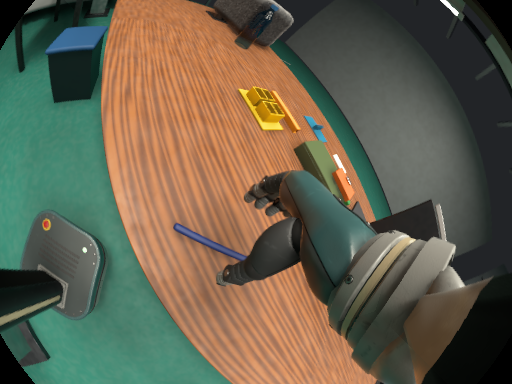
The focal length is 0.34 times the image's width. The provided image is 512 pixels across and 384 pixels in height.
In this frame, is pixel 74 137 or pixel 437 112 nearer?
pixel 74 137

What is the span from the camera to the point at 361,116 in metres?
5.657

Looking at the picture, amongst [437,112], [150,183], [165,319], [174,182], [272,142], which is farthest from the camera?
[437,112]

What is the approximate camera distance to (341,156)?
0.831 metres

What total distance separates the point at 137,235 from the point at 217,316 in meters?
0.166

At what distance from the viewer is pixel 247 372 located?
0.190 metres

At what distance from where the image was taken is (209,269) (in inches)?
9.55

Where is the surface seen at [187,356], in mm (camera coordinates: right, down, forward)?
(-394, 946, 643)

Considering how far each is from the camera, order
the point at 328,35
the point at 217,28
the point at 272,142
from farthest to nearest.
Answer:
1. the point at 328,35
2. the point at 217,28
3. the point at 272,142

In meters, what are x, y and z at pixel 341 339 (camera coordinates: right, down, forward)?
(0.257, 0.443, 0.353)

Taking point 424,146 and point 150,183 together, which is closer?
point 150,183

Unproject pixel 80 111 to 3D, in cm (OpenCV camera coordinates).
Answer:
(-123.6, -56.7, 70.1)

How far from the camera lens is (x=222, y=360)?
7.20 inches

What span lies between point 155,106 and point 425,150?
7.709 metres

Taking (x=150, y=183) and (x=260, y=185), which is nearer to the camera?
(x=260, y=185)

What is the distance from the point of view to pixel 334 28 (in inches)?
186.61

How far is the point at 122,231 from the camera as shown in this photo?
74.3cm

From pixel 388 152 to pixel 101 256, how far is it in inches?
304.10

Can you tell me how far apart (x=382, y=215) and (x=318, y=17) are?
878.2cm

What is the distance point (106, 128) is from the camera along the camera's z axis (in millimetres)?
205

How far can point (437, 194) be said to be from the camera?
165.69 inches

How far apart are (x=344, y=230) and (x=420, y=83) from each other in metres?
7.967

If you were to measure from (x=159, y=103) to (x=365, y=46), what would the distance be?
830.2 cm
